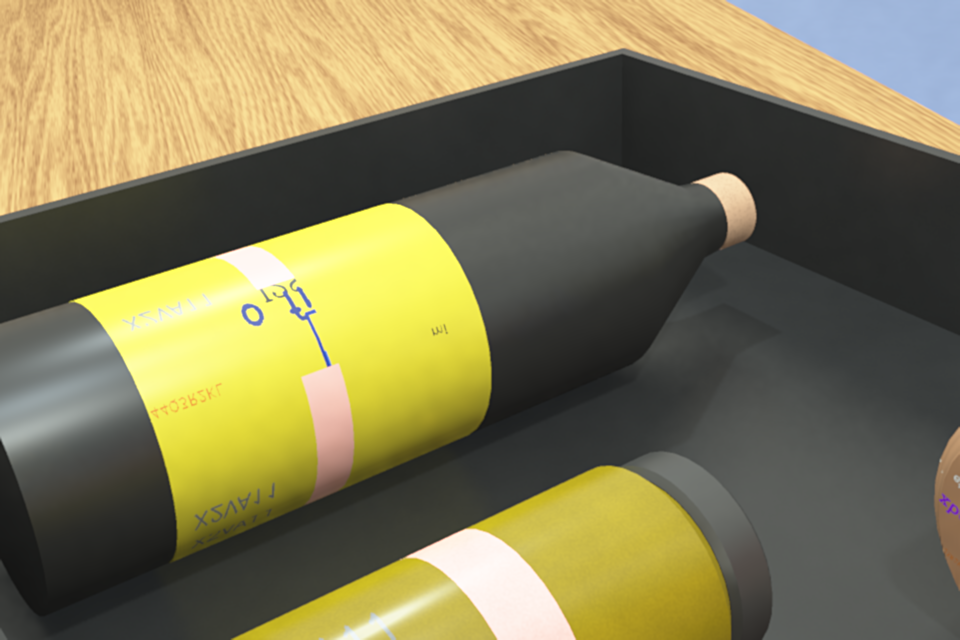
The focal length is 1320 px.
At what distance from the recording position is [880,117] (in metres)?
0.78

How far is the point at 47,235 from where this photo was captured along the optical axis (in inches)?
20.25

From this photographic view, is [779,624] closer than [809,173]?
Yes

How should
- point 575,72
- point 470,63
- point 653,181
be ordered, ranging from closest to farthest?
point 653,181
point 575,72
point 470,63

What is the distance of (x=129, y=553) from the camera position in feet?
1.27

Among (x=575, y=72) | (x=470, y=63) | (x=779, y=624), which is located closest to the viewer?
(x=779, y=624)

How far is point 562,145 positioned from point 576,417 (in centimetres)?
20.1

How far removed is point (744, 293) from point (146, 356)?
0.29 metres

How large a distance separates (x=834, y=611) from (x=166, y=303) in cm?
22.2

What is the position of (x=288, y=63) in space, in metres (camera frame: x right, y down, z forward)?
(-0.133, -0.179, 0.920)

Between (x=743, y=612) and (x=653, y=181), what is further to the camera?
(x=653, y=181)

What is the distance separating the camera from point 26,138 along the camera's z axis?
806mm

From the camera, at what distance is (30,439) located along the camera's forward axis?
364 mm

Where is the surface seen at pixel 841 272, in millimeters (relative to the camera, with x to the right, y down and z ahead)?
(159, -21, 582)

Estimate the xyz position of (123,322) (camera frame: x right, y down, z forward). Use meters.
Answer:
(-0.106, 0.001, 0.393)

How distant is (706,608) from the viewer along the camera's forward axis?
33.1cm

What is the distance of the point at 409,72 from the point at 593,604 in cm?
62.4

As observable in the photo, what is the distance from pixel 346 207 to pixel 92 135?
28.4 cm

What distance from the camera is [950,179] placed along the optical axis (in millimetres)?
519

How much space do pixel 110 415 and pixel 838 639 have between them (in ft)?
0.72

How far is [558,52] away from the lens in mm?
916

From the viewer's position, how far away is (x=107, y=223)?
1.730 ft

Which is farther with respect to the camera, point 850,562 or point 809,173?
point 809,173
